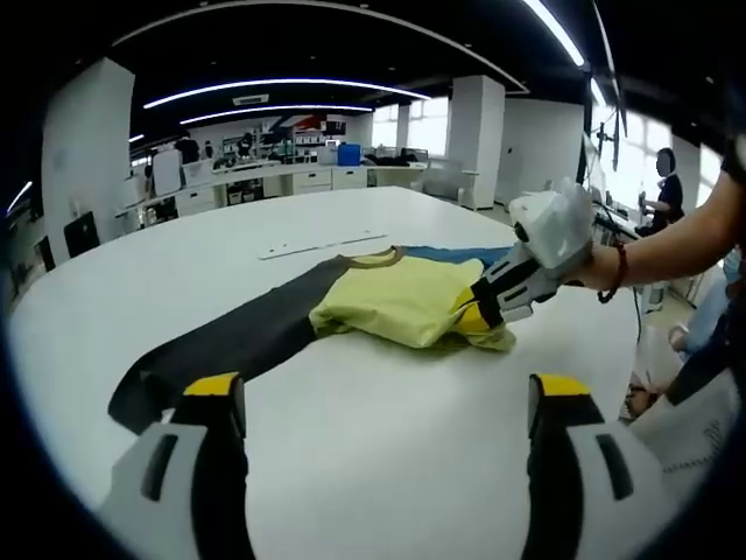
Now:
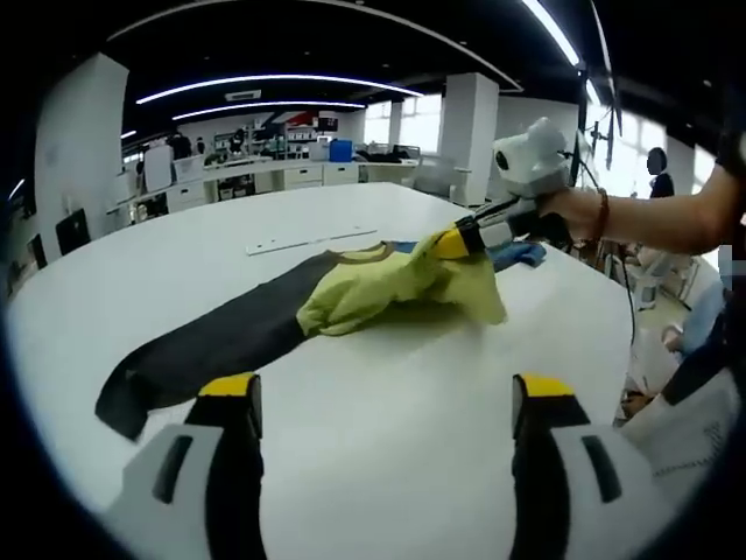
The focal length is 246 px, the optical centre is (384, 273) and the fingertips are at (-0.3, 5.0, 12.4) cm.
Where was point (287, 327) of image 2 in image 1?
[297, 330]
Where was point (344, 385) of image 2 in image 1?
[354, 388]
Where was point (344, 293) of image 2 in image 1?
[355, 297]
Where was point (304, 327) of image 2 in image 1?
[316, 330]
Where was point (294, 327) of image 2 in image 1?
[305, 330]
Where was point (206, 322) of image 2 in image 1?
[222, 323]
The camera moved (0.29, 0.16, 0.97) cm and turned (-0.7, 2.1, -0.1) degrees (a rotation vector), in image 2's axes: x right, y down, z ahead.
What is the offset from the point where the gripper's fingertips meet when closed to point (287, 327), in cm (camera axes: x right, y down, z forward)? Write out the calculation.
Same point in image 1: (297, 330)
Lens distortion: small
With the camera's turn undone = (297, 330) rotated by (0.7, -2.1, 0.1) degrees = (287, 327)
Shift in x = 287 - 287 = 0 px, too small to triangulate
Estimated depth ≈ 26.0 cm
Right of the camera ≈ -11.0 cm
Down from the camera ≈ 6.1 cm
Offset = (right, down, depth) - fingertips = (-11.0, 6.1, 26.0) - (-0.3, 5.0, 12.4) = (-10.7, 1.1, 13.6) cm
Would the fingertips close on that exact spot? no
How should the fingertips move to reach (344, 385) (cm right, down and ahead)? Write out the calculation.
Same point in image 1: (354, 388)
Lens distortion: small
With the camera's turn undone = (354, 388) rotated by (0.7, -2.1, 0.1) degrees = (345, 385)
Shift in x = 345 - 344 = 1 px, too small to triangulate
Estimated depth ≈ 21.4 cm
Right of the camera ≈ -3.8 cm
Down from the camera ≈ 10.6 cm
Offset = (right, down, depth) - fingertips = (-3.8, 10.6, 21.4) - (-0.3, 5.0, 12.4) = (-3.5, 5.6, 9.0) cm
Would the fingertips close on that exact spot? no
